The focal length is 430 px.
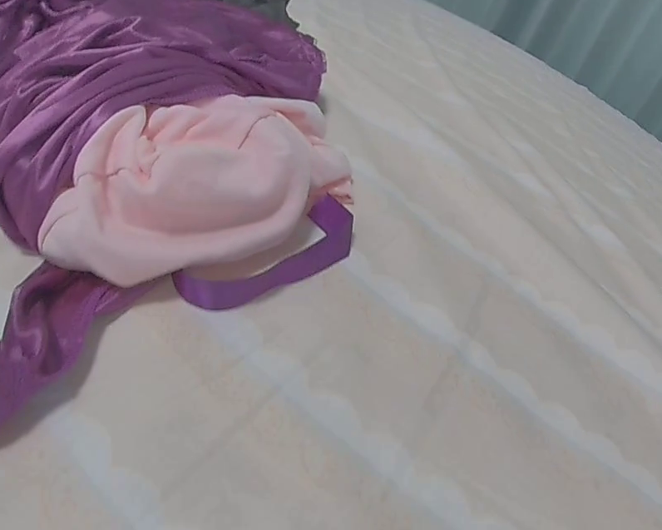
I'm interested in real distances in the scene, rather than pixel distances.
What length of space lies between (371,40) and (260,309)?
517 millimetres

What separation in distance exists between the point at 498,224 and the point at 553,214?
7.5cm

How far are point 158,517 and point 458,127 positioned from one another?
1.319 ft

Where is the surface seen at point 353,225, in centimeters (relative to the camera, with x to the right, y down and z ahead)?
(1.3, -2.4, 26.7)

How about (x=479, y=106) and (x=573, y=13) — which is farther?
(x=573, y=13)

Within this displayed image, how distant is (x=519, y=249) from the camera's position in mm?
281

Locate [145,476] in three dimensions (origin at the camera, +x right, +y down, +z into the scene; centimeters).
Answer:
(-7.0, 6.9, 14.3)

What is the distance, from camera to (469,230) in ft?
0.934

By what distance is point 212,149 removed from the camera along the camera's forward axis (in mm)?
209

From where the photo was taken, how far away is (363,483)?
150mm

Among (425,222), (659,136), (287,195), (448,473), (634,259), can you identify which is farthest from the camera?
(659,136)

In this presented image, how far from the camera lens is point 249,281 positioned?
8.13 inches

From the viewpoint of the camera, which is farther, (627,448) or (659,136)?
(659,136)

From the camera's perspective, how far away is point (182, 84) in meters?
0.230

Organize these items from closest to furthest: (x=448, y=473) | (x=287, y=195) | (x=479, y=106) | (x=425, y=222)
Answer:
(x=448, y=473), (x=287, y=195), (x=425, y=222), (x=479, y=106)

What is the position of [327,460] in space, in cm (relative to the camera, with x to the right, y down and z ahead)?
(-0.4, 7.3, 15.6)

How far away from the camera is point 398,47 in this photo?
60.2 cm

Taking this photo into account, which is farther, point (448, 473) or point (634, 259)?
point (634, 259)

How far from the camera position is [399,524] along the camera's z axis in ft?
0.453

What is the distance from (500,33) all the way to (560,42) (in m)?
0.185

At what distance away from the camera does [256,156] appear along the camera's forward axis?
0.220m

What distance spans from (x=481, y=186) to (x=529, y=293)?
0.115 metres

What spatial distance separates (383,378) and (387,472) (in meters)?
0.045
